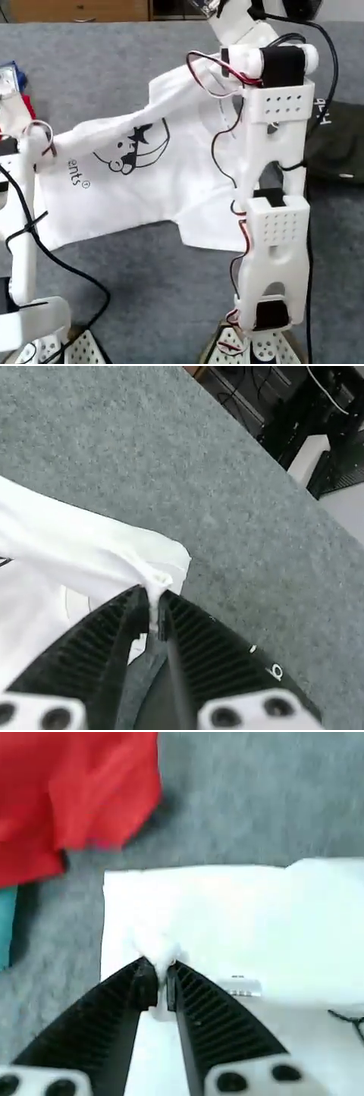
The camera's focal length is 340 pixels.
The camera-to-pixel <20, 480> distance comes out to 0.275 metres.
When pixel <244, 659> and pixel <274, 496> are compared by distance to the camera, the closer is pixel <244, 659>.
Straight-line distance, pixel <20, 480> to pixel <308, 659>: 0.328 metres.
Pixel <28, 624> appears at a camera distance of 0.241 metres.
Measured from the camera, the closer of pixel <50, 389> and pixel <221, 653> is pixel <221, 653>.
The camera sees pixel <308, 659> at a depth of 0.367 metres.
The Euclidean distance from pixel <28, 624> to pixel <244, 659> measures 0.196 metres.
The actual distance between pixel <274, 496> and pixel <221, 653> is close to 0.300 metres.
